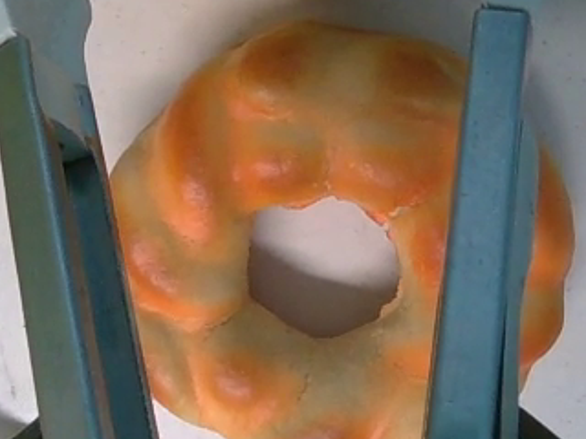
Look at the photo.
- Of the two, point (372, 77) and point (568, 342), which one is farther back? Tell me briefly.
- I think point (568, 342).
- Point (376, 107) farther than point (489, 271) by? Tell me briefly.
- It's 6.4 cm deeper.
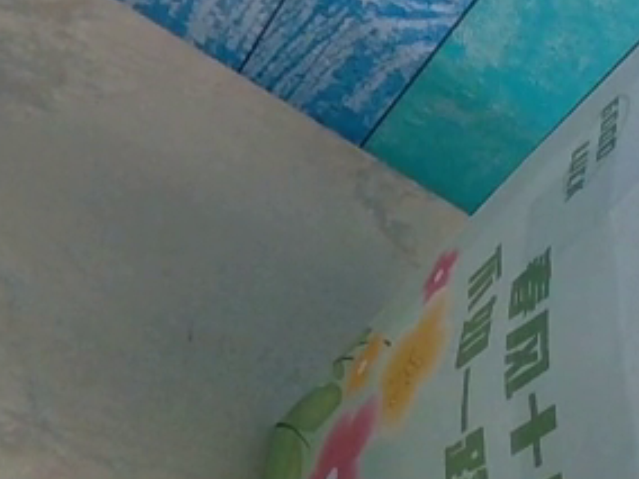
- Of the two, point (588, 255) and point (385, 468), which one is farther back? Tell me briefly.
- I think point (385, 468).
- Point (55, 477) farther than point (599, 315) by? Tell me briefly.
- It's 16.8 cm deeper.
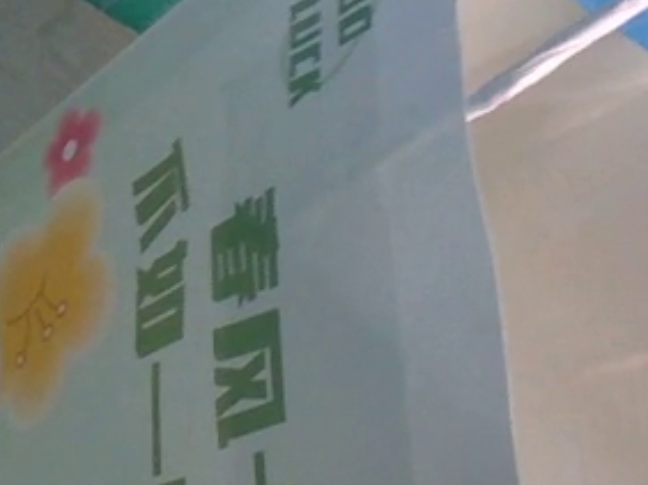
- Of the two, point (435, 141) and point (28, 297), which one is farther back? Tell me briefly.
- I think point (28, 297).
